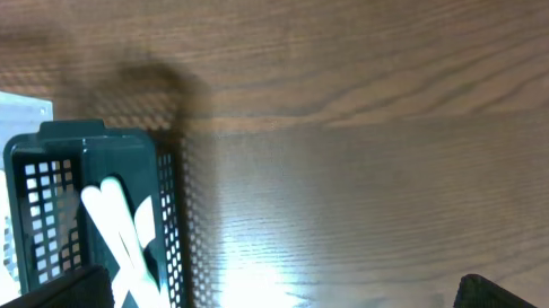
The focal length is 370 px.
- the point at <180, 286> camera range: 36.4 centimetres
- the point at <499, 93> depth (from camera): 35.0 centimetres
- straight-line distance the point at <499, 93> to the point at <496, 252>: 15.9 centimetres
- the point at <313, 79> camera depth: 36.4 centimetres
- real distance the point at <180, 286> to the point at <479, 10>: 39.5 centimetres
- the point at <524, 134> camera depth: 35.1 centimetres
- the point at <148, 212> depth value: 37.3 centimetres
- the point at <496, 252> camera range: 36.1 centimetres
